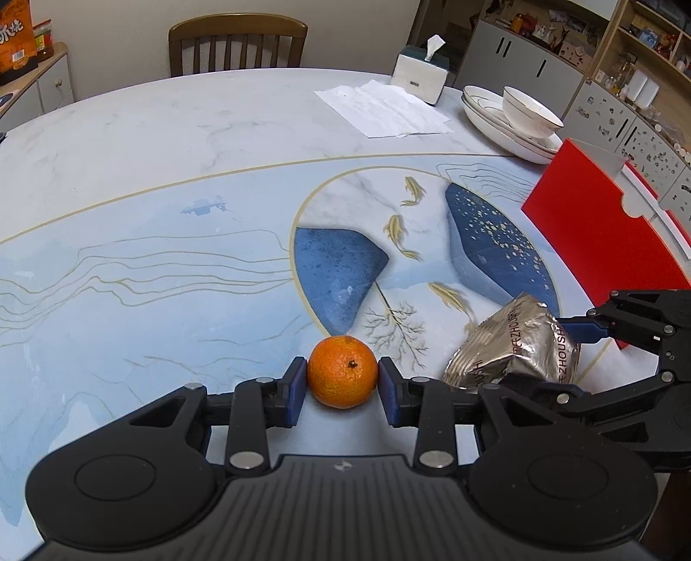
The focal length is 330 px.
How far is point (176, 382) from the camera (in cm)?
15.8
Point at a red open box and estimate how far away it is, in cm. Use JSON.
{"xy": [600, 242], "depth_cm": 25.2}
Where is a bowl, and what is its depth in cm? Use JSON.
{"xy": [518, 121], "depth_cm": 39.9}
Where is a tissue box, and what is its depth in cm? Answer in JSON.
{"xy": [421, 76], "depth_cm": 44.2}
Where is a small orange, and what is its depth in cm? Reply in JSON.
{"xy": [342, 372], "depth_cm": 14.1}
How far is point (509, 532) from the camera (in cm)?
3.8
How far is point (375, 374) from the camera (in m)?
0.15
